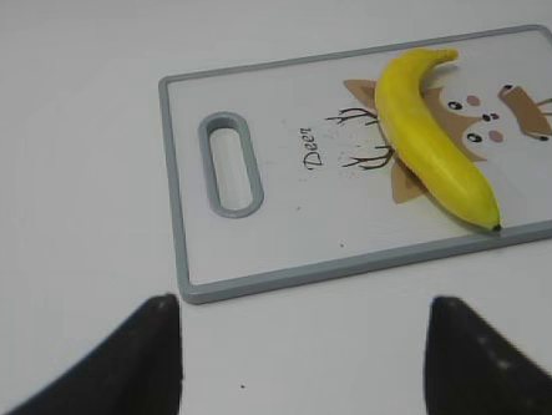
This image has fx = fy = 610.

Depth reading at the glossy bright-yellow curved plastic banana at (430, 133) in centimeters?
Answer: 43 cm
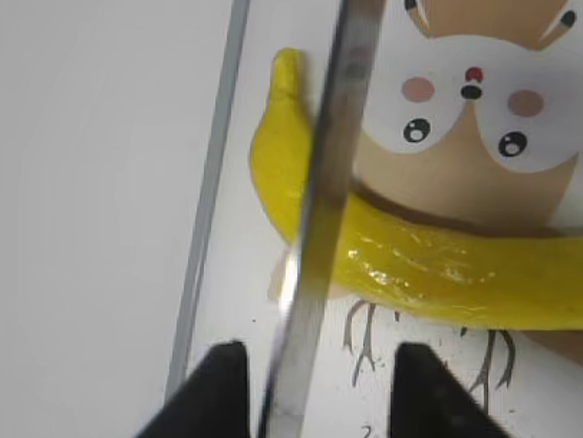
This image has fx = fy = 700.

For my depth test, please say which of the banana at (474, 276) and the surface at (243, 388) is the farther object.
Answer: the banana at (474, 276)
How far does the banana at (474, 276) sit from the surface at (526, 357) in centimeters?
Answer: 5 cm
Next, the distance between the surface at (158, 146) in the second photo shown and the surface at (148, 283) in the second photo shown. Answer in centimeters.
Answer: 6 cm
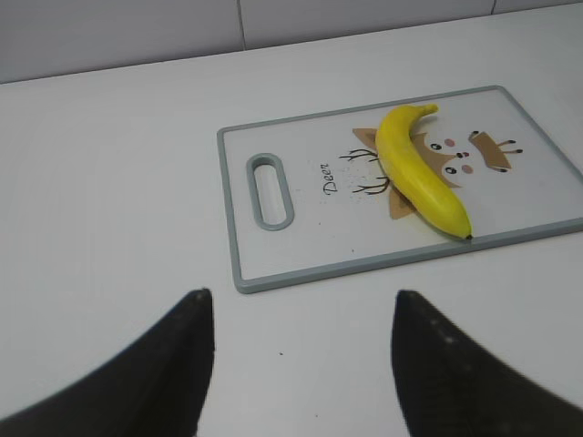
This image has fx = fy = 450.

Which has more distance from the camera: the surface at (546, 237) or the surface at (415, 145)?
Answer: the surface at (415, 145)
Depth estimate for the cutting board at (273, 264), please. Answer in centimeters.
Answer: 41 cm
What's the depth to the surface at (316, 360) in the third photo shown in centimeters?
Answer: 35 cm
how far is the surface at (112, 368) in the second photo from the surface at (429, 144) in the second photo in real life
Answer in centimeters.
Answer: 18 cm
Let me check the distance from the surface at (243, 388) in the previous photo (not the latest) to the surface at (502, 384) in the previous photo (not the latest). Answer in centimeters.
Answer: 20 cm
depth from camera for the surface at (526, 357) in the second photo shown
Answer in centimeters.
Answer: 28 cm
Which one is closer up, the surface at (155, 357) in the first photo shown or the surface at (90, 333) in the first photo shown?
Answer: the surface at (155, 357) in the first photo shown
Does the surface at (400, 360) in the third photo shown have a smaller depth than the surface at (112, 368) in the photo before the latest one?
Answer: yes
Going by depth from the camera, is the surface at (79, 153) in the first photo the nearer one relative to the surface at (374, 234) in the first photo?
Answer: no
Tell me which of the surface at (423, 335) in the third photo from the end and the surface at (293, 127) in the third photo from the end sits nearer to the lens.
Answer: the surface at (423, 335) in the third photo from the end
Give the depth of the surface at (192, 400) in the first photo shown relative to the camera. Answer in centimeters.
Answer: 36 cm
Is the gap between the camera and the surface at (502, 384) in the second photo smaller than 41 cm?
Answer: yes
